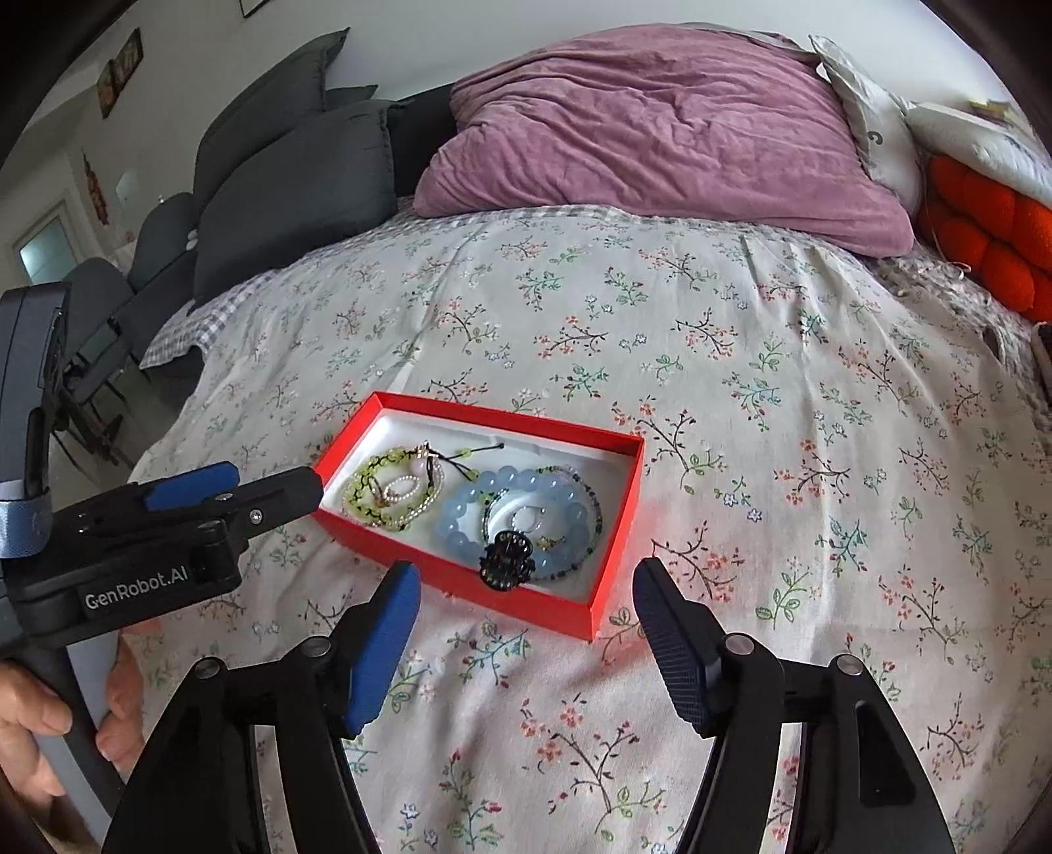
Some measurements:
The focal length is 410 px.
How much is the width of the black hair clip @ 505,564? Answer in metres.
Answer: 0.025m
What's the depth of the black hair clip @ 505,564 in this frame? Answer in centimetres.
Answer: 16.1cm
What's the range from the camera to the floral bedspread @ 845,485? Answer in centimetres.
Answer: 20.7cm
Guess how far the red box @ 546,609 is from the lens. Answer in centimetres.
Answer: 16.9cm
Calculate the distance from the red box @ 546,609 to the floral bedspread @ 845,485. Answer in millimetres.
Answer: 211mm
